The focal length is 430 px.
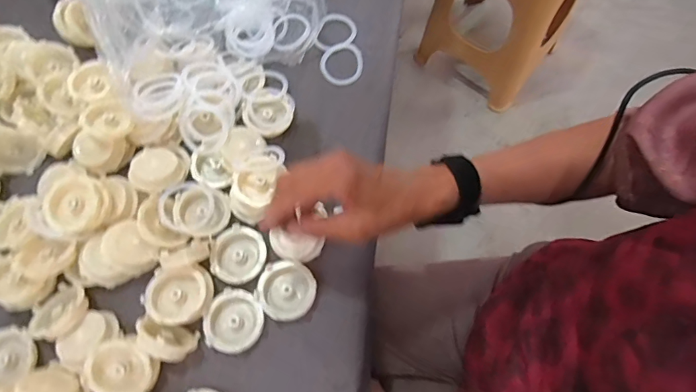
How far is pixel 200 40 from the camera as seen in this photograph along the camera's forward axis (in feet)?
1.83

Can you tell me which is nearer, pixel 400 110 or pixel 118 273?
pixel 118 273

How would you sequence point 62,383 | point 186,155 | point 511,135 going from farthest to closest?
1. point 511,135
2. point 186,155
3. point 62,383

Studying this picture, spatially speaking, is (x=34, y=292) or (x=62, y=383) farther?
(x=34, y=292)

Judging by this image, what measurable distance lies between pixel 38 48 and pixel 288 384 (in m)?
0.50

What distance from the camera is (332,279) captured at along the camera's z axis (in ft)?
1.52

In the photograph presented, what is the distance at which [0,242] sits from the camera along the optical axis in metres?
0.45

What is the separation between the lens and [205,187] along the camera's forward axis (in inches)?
18.95

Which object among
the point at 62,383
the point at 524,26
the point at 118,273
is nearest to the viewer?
the point at 62,383

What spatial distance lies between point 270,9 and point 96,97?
24.4 cm

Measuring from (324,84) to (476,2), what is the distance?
1.13 meters

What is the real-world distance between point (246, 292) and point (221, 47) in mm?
321

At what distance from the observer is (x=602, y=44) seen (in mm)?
1467

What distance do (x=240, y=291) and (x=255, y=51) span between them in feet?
1.01

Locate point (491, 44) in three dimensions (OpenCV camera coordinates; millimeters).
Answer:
(533, -562, 1610)

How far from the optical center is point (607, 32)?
1.47 meters

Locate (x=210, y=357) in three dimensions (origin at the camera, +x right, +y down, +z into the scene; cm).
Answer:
(-13.7, 16.0, 43.1)

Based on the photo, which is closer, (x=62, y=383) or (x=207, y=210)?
(x=62, y=383)

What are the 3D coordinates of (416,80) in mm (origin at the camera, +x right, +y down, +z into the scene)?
(222, -375, 1405)

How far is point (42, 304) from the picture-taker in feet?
1.47

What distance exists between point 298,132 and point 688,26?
1.68 meters

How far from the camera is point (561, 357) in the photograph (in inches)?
12.28

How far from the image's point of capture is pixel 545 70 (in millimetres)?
1428
